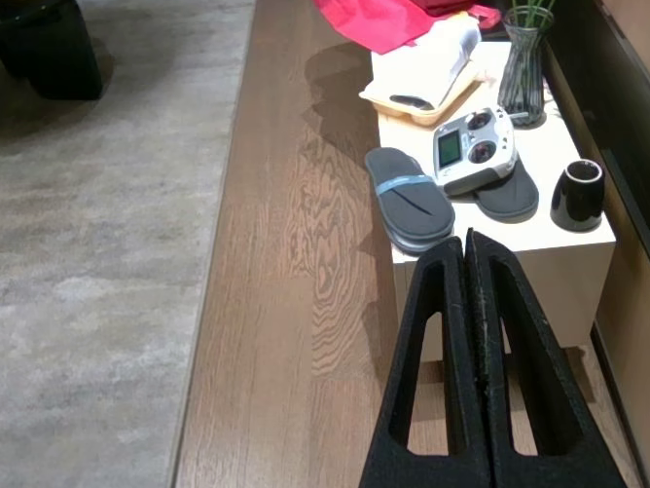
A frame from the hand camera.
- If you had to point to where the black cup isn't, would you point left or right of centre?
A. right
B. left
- B
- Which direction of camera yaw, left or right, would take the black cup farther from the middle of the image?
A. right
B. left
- B
